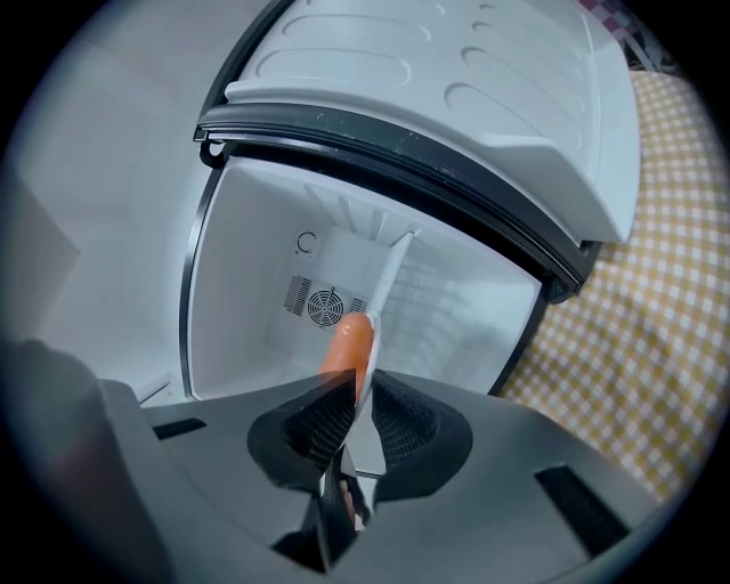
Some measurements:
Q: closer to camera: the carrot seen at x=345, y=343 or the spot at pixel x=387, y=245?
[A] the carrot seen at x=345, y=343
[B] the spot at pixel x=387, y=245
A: [A]
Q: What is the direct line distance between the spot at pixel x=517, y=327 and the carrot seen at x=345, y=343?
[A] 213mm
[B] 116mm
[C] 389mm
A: [A]
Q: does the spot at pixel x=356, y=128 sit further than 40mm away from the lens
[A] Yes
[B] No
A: [A]
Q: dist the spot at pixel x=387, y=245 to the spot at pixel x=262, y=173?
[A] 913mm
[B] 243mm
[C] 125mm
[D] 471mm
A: [B]
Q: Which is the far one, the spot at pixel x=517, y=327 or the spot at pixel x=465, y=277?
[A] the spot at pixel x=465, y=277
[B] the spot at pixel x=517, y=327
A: [A]
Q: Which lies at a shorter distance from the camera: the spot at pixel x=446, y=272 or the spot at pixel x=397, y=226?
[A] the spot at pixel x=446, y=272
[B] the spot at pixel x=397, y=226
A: [B]
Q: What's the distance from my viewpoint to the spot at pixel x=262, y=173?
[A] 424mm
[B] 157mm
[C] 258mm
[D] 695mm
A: [B]
